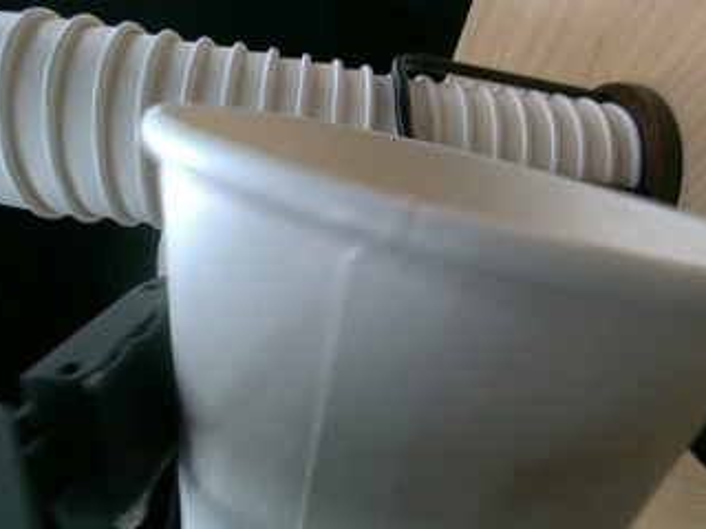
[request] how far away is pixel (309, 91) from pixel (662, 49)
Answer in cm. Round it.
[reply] roughly 17 cm
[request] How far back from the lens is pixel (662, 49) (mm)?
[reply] It's about 217 mm away.
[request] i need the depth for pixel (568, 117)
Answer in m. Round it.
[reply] Approximately 0.21 m.
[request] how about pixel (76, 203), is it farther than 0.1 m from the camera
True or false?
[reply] True.
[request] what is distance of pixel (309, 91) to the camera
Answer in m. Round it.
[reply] Estimated at 0.20 m.
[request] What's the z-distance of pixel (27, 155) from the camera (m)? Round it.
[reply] 0.19 m or so.
